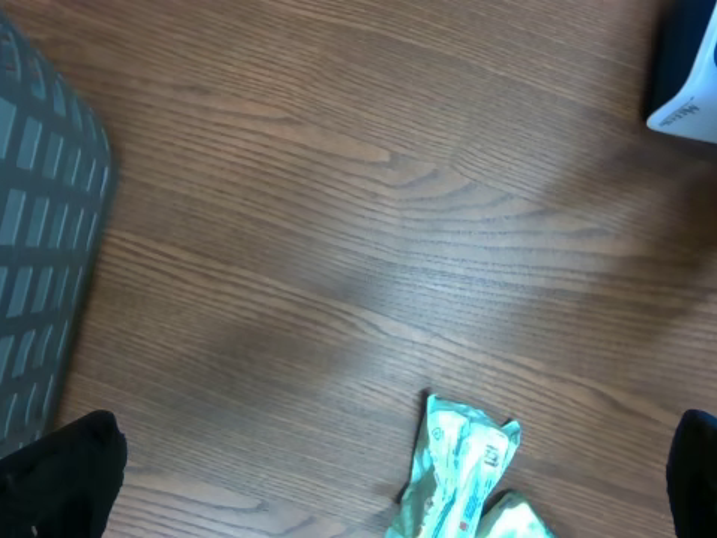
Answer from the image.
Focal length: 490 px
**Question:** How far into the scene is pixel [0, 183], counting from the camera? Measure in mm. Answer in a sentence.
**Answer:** The camera is 209 mm from pixel [0, 183].

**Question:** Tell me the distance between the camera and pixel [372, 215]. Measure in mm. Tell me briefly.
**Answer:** About 377 mm.

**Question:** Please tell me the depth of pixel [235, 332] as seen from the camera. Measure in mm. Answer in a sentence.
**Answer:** It's 369 mm away.

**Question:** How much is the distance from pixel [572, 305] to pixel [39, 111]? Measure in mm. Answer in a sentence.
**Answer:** I get 371 mm.

